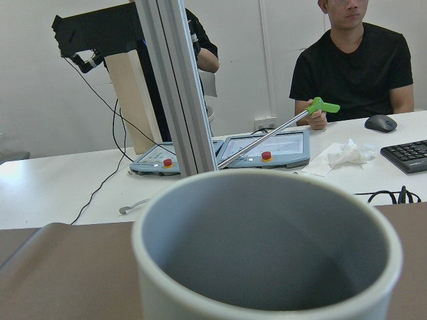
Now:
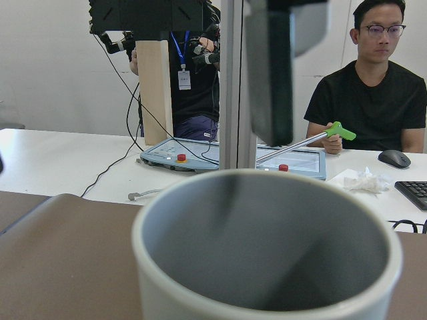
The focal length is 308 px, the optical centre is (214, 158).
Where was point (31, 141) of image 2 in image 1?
[29, 170]
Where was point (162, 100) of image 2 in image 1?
[142, 108]
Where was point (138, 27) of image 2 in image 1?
[102, 43]
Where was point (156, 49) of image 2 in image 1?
[126, 61]
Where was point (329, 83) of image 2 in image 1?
[307, 57]
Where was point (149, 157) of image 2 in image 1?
[138, 167]
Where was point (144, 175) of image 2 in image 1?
[135, 186]
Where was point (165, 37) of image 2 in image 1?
[132, 47]
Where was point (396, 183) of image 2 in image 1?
[381, 149]
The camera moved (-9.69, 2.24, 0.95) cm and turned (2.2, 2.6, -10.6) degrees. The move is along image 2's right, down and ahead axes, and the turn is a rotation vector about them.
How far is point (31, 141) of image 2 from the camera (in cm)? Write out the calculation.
Match in image 1: (29, 170)
Lens distortion: small
With the camera's turn undone = (29, 170) rotated by (-2.2, -2.6, 10.6) degrees = (9, 146)
Parallax in x = 9 - 31 = -22 px
Pixels from centre = 9 - 214 = -205 px
Depth = (focal length × move right - pixels from centre × move ahead) / parallax = (308 × (-9.69) - (-205) × 0.95) / (-22) = (-2984.52 - (-194.75)) / (-22) = -2789.77 / (-22) = 126.8 cm
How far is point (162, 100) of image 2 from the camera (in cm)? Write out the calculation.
Match in image 1: (142, 108)
Lens distortion: small
With the camera's turn undone = (142, 108) rotated by (-2.2, -2.6, 10.6) degrees = (137, 106)
Parallax in x = 137 - 162 = -25 px
Pixels from centre = 137 - 214 = -77 px
Depth = (focal length × move right - pixels from centre × move ahead) / parallax = (308 × (-9.69) - (-77) × 0.95) / (-25) = (-2984.52 - (-73.15)) / (-25) = -2911.37 / (-25) = 116.5 cm
